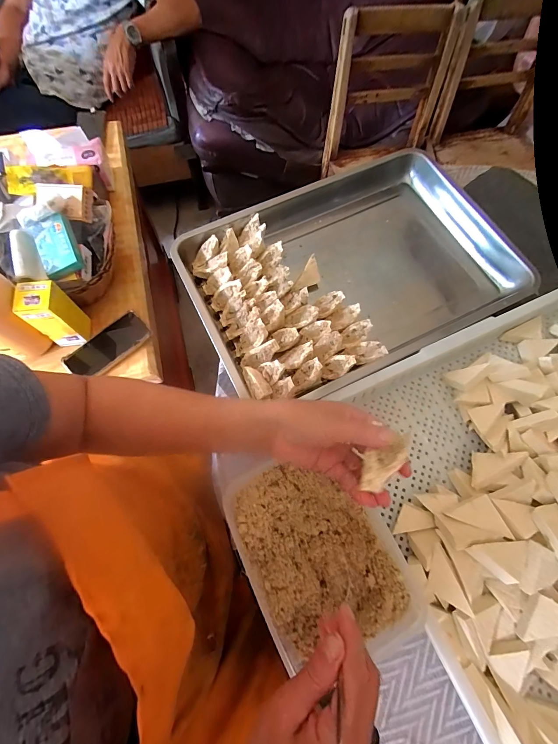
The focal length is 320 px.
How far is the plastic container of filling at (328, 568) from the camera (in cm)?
36.8
